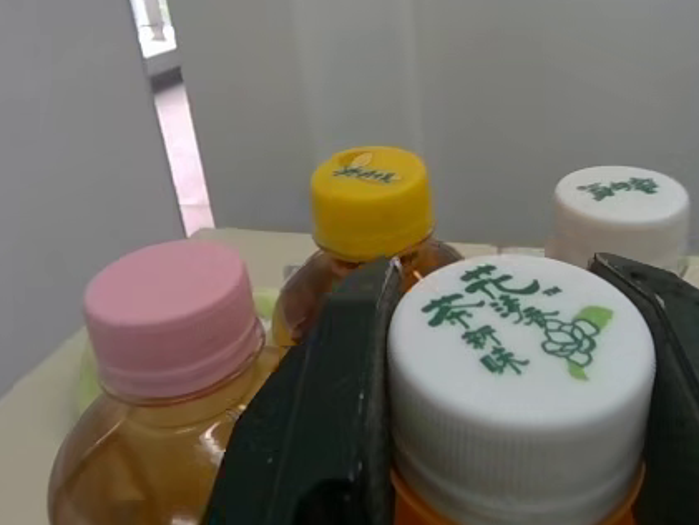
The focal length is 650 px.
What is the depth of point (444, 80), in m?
0.866
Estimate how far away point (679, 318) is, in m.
0.074
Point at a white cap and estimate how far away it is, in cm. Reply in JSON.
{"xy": [525, 361], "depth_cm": 7.0}
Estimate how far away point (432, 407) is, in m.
0.067
